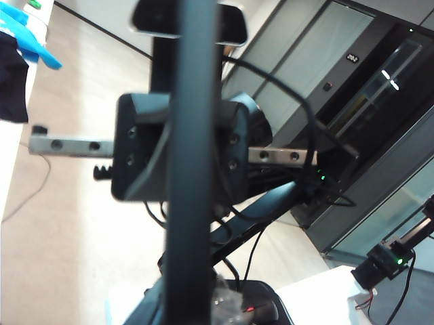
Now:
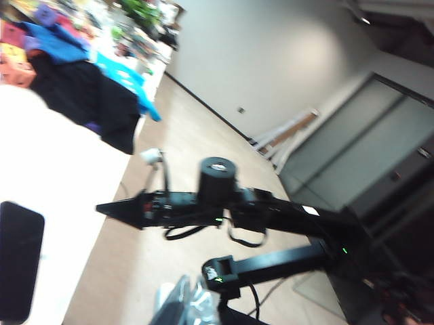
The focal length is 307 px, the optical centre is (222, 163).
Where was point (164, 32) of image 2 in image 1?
out of view
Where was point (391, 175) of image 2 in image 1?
[324, 86]
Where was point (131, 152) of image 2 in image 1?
[26, 119]
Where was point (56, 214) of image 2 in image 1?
out of view
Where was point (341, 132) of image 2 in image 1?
[271, 50]
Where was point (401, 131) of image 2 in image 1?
[328, 39]
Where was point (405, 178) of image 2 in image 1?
[338, 86]
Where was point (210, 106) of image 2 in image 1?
[127, 41]
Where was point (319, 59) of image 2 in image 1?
out of view
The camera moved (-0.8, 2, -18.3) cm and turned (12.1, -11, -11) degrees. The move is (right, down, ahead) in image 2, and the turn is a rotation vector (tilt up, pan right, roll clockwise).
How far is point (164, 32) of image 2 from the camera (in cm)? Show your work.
In image 1: out of view, so can't triangulate
Depth ≈ 230.5 cm
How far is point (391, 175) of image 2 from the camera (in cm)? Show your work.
In image 1: (324, 86)
Lens distortion: small
With the camera's turn undone = (324, 86) rotated by (-12.1, 11, 11) degrees = (399, 176)
Disparity in x = 399 - 391 = 8 px, too small to triangulate
Depth ≈ 343.7 cm
